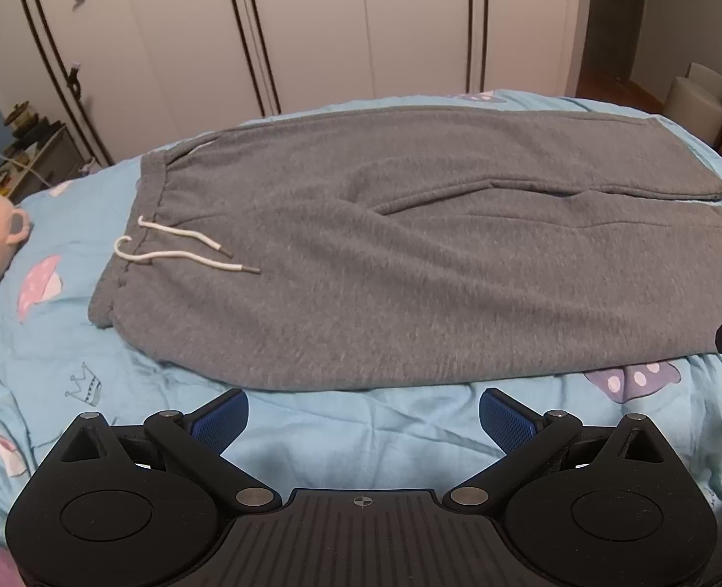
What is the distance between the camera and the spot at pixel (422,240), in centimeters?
Approx. 36.4 cm.
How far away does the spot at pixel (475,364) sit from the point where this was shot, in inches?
Approx. 11.2 in.
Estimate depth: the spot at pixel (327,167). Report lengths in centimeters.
Approx. 46.9 cm.
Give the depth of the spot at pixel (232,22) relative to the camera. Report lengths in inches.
Approx. 38.4 in.
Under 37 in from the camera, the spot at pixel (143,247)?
Yes.
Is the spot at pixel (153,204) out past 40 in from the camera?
No.
